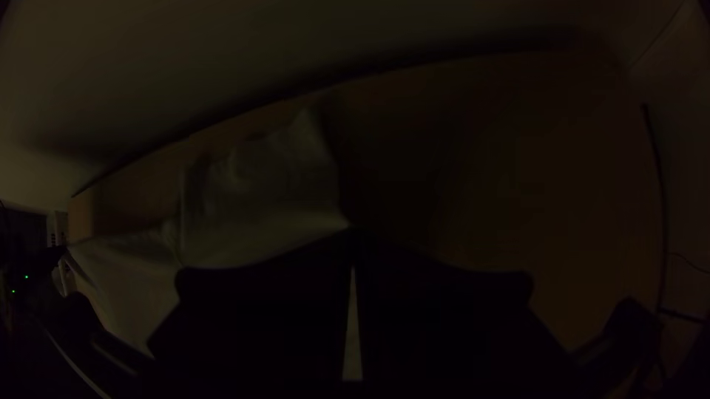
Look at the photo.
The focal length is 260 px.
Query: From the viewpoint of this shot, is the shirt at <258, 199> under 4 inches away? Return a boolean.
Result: false
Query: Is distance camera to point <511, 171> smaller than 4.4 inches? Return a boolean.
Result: false
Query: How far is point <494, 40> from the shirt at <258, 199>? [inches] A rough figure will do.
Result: The distance is about 10 inches.
